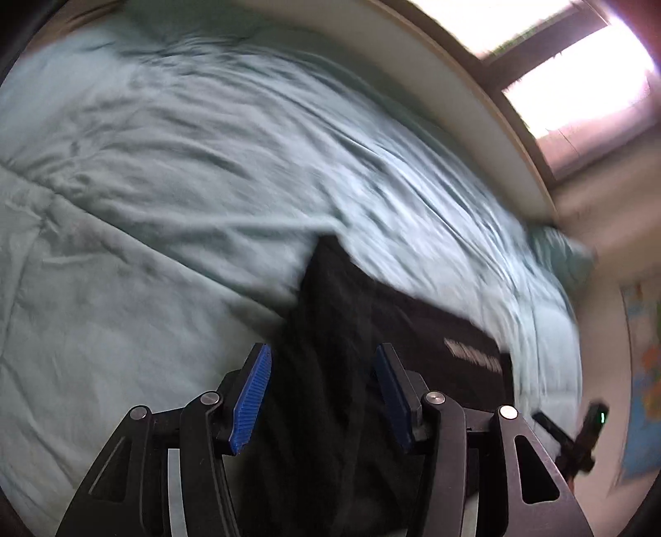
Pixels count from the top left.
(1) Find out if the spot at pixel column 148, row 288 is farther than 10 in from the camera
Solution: No.
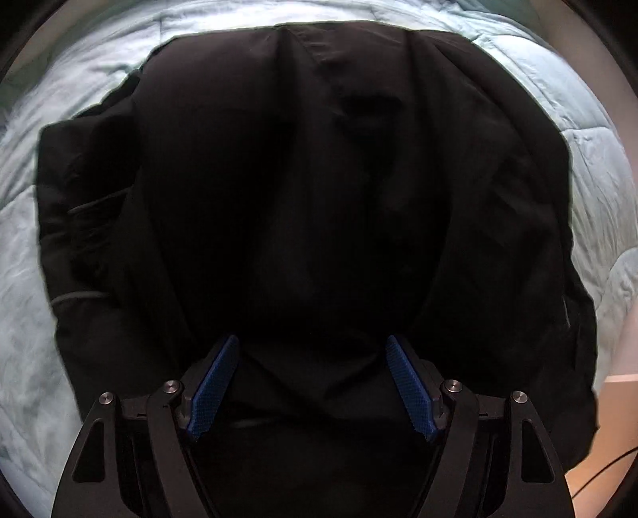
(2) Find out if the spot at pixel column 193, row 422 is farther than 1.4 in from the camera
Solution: Yes.
